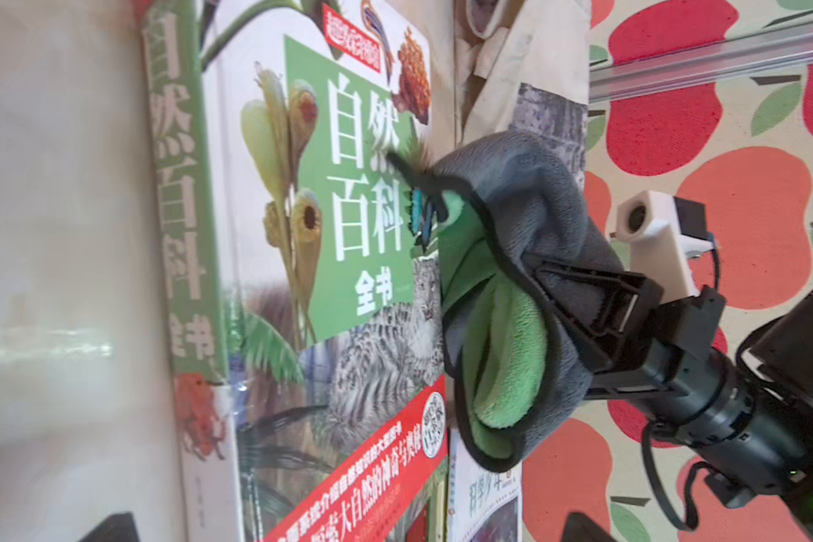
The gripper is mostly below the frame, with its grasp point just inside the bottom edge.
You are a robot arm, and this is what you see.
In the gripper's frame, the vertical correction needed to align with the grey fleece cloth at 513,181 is 2.6 cm up.
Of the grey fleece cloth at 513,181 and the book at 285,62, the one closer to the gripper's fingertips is the book.
